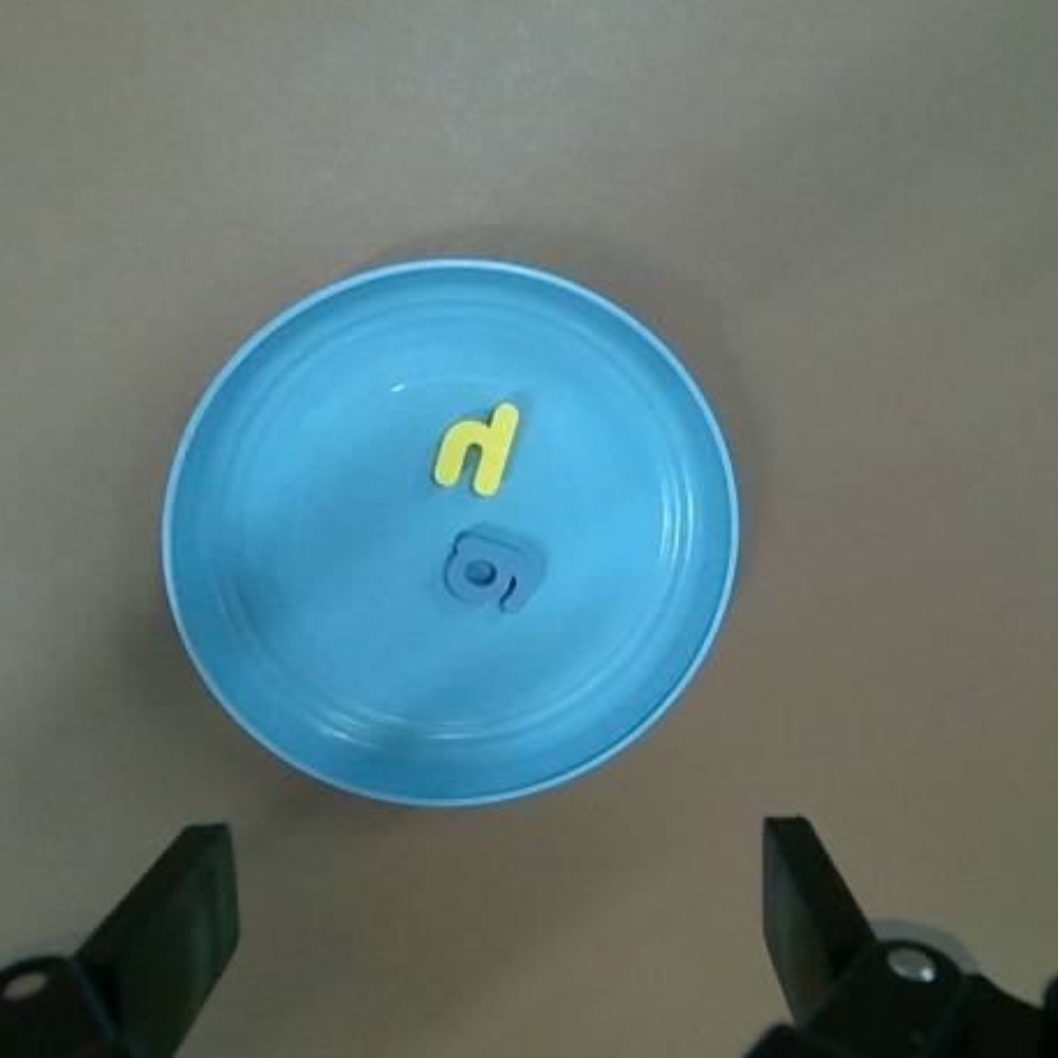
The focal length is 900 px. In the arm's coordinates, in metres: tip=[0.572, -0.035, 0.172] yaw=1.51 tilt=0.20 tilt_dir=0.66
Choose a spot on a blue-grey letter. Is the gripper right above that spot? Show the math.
Blue-grey letter: at (489, 568)
Where the gripper would land: (463, 551)
Gap right in the picture ≈ 0.010 m
Gap up in the picture ≈ -0.008 m
Picture right, in the arm's axes = (cos(yaw), sin(yaw)) = (cos(1.51), sin(1.51)) = (0.061, 0.998)
Picture up, in the arm's axes = (-sin(yaw), cos(yaw)) = (-0.998, 0.061)
Move = gap right × picture right + gap up × picture up = 0.010 × (0.061, 0.998) + (-0.008) × (-0.998, 0.061) = (0.009, 0.009) m
Goal = tip + move = (0.572, -0.035) + (0.009, 0.009) = (0.581, -0.026) m
Distance to move = √(0.009² + 0.009²) = 0.013 m
Lined up (within 0.02 m)? 0.013 < 0.02, so yes
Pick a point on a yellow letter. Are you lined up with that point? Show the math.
Yellow letter: at (489, 445)
Where the gripper would land: (463, 551)
Gap right in the picture ≈ 0.011 m
Gap up in the picture ≈ 0.039 m
Picture right, in the arm's axes = (cos(yaw), sin(yaw)) = (cos(1.51), sin(1.51)) = (0.061, 0.998)
Picture up, in the arm's axes = (-sin(yaw), cos(yaw)) = (-0.998, 0.061)
Move = gap right × picture right + gap up × picture up = 0.011 × (0.061, 0.998) + 0.039 × (-0.998, 0.061) = (-0.038, 0.013) m
Goal = tip + move = (0.572, -0.035) + (-0.038, 0.013) = (0.534, -0.022) m
Distance to move = √((-0.038)² + 0.013²) = 0.040 m
Lined up (within 0.02 m)? 0.040 ≥ 0.02, so no
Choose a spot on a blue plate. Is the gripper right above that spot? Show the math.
Blue plate: at (313, 667)
Where the gripper would land: (463, 551)
Gap right in the picture ≈ -0.057 m
Gap up in the picture ≈ -0.043 m
Picture right, in the arm's axes = (cos(yaw), sin(yaw)) = (cos(1.51), sin(1.51)) = (0.061, 0.998)
Picture up, in the arm's axes = (-sin(yaw), cos(yaw)) = (-0.998, 0.061)
Move = gap right × picture right + gap up × picture up = -0.057 × (0.061, 0.998) + (-0.043) × (-0.998, 0.061) = (0.039, -0.060) m
Goal = tip + move = (0.572, -0.035) + (0.039, -0.060) = (0.611, -0.095) m
Distance to move = √(0.039² + (-0.060)²) = 0.072 m
Lined up (within 0.02 m)? 0.072 ≥ 0.02, so no
